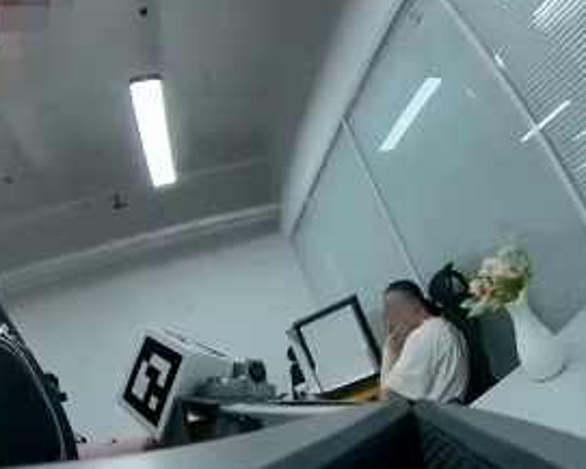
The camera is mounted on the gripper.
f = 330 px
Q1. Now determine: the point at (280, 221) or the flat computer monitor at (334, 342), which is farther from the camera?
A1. The farther one is the point at (280, 221).

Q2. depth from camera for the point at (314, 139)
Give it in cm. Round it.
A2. Roughly 276 cm.

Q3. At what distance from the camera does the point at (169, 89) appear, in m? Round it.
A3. Somewhere near 3.09 m.

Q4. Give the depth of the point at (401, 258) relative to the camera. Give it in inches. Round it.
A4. The point at (401, 258) sits about 78 in away.

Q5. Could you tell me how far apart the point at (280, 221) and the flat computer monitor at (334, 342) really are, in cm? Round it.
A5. Around 281 cm, point to point.

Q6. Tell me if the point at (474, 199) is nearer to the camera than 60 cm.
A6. No

